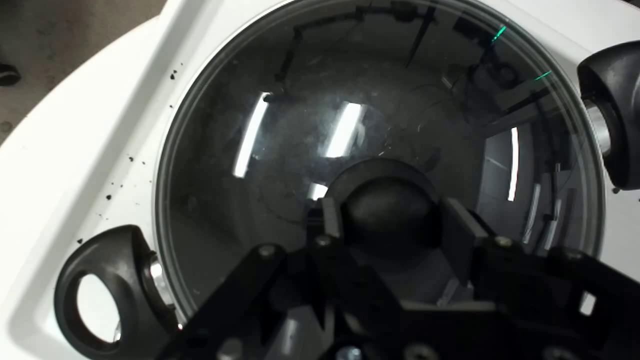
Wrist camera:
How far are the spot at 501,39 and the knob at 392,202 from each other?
Approximately 129 mm.
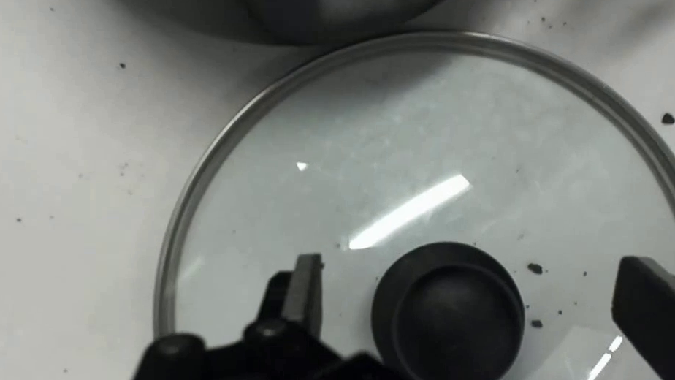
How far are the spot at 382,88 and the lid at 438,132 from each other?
Approximately 34 mm.
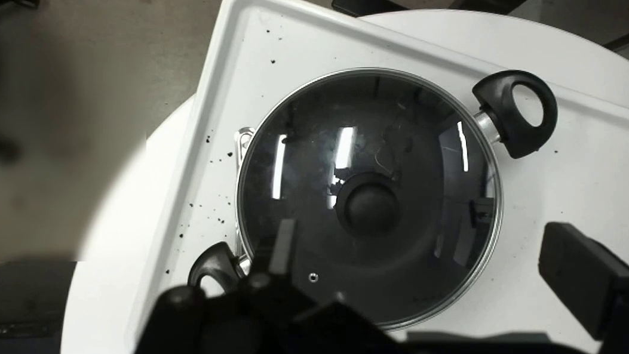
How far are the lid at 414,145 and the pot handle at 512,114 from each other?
Approximately 104 mm.
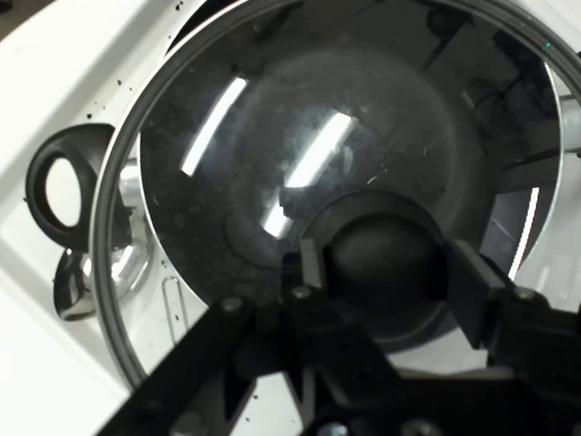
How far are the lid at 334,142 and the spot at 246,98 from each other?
Approximately 52 mm.
